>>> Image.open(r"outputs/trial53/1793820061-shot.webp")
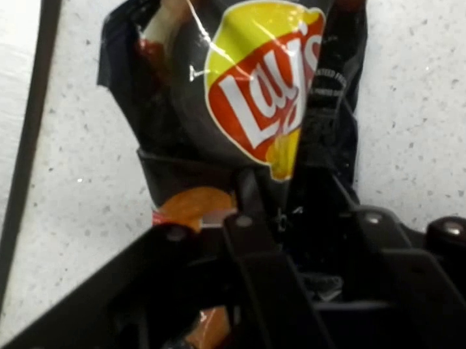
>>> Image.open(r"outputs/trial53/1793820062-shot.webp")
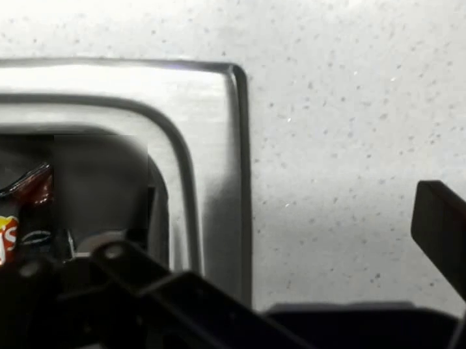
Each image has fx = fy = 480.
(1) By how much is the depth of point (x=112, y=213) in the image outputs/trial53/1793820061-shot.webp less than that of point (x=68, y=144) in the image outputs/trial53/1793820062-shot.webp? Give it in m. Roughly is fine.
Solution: 0.19 metres.
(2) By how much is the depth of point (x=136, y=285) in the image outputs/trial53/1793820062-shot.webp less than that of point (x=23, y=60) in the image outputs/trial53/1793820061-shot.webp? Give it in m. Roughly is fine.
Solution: 0.09 metres.
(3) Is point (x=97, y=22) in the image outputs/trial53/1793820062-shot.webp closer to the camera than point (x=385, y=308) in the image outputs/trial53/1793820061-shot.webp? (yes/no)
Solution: No.
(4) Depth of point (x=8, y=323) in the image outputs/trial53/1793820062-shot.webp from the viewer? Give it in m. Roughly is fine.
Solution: 0.09 metres.
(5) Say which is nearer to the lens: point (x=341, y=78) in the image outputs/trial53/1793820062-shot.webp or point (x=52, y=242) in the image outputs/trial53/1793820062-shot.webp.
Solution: Point (x=341, y=78) in the image outputs/trial53/1793820062-shot.webp.
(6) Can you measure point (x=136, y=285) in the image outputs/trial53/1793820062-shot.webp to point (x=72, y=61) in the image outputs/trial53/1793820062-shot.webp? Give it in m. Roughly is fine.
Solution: 0.20 metres.
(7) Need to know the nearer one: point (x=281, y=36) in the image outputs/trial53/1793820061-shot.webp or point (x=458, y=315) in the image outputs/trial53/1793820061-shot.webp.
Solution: Point (x=458, y=315) in the image outputs/trial53/1793820061-shot.webp.
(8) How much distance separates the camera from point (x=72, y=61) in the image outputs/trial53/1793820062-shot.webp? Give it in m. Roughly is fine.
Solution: 0.27 metres.
